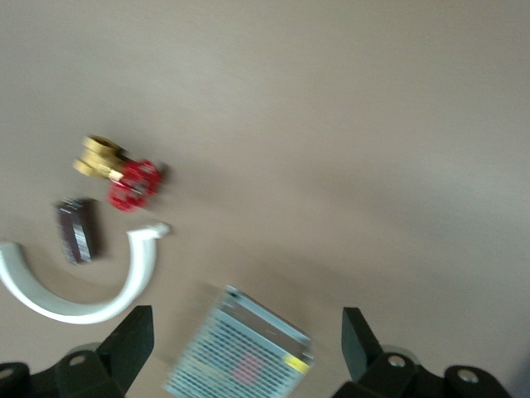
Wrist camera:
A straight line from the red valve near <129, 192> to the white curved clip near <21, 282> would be 18 cm long.
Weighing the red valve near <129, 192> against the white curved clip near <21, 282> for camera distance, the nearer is the red valve.
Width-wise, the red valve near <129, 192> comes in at 5 cm.
